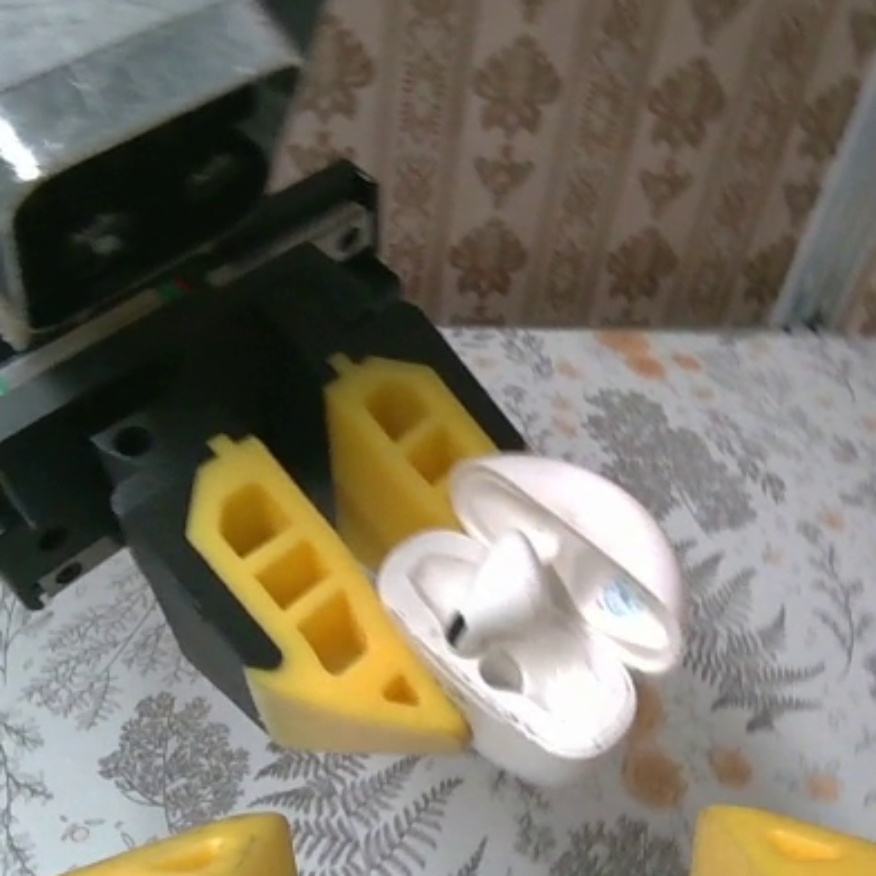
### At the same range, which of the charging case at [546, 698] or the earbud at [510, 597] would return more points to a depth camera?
the charging case

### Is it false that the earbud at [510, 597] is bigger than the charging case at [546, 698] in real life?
yes

